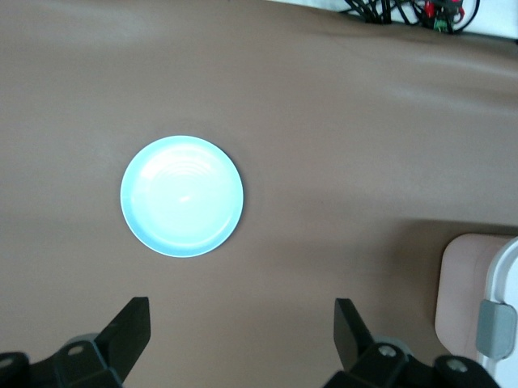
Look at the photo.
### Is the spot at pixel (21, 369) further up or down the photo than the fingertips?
down

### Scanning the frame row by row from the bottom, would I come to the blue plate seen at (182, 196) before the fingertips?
no

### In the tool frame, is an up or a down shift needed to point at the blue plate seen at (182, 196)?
up

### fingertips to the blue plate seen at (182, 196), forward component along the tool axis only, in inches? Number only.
12.9

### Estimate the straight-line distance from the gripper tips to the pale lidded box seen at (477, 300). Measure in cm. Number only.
37.4

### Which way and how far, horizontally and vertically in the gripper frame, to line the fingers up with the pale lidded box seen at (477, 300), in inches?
11.2 to the right and 3.5 down

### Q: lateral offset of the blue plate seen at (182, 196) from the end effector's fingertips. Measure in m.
0.113 to the left

